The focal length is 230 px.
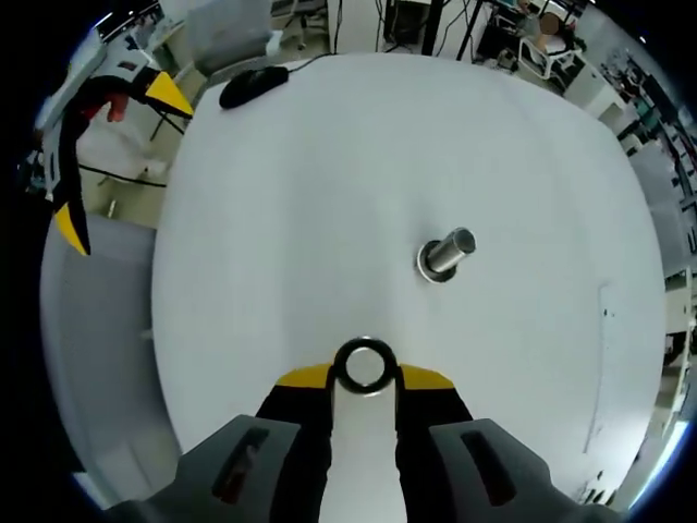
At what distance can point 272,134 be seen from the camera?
22.0 cm

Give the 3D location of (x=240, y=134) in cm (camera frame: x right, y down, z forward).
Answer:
(-14.3, -16.1, 22.2)

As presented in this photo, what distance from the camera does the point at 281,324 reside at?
17.8 centimetres

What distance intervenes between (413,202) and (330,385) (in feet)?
0.55

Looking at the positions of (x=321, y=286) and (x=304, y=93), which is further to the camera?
(x=304, y=93)

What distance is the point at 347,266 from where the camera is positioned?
0.19 m

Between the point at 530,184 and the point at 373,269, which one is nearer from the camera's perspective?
the point at 373,269

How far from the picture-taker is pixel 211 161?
0.21 meters

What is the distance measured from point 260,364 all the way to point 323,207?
14.7cm

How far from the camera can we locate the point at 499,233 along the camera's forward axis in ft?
0.64

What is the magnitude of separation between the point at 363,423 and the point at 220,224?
22.3 centimetres

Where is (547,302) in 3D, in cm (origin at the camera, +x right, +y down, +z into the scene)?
(19.8, 3.7, 17.9)

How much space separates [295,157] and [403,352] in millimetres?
208

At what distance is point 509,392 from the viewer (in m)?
0.16

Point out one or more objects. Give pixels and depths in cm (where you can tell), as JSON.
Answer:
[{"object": "bolt", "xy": [447, 254], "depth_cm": 13.6}, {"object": "dark ring washer", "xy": [365, 365]}, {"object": "black mouse", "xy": [256, 82], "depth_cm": 22.1}]

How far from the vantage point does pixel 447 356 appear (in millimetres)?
171

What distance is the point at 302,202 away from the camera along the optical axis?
0.656 feet

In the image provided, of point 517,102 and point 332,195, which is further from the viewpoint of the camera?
point 517,102
